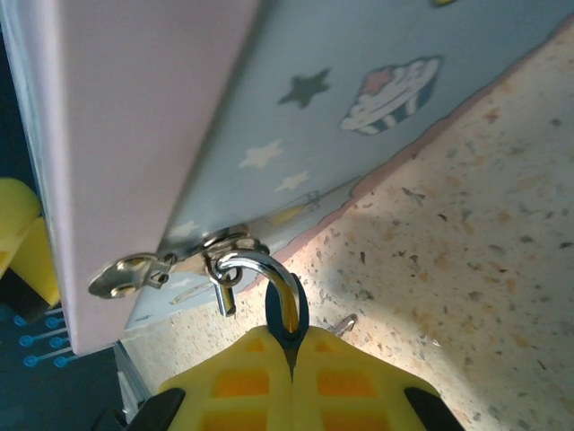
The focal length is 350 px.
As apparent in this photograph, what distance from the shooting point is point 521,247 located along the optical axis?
70mm

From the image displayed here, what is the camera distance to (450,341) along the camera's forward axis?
0.281ft

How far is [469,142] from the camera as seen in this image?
0.07m

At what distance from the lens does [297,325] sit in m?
0.09

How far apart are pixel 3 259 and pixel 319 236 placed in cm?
11.4

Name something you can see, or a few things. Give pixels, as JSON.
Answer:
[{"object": "hasp", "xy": [134, 274]}]

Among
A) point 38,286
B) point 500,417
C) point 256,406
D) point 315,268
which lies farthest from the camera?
point 38,286

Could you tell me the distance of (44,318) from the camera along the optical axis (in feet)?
1.92

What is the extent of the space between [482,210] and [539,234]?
0.038 ft

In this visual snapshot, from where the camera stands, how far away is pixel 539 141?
64mm

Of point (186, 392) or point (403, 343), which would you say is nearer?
point (186, 392)

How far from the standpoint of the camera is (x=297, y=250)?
0.13 m

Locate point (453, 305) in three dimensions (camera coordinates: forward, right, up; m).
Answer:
(0.084, 0.040, -0.021)

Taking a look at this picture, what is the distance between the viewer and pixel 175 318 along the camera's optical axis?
28.3 centimetres

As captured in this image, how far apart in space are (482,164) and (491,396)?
0.05 m

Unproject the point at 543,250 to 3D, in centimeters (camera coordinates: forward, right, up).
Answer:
(6.6, 4.9, -0.6)

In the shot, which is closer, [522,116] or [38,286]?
[522,116]

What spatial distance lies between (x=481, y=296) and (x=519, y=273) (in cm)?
1.0
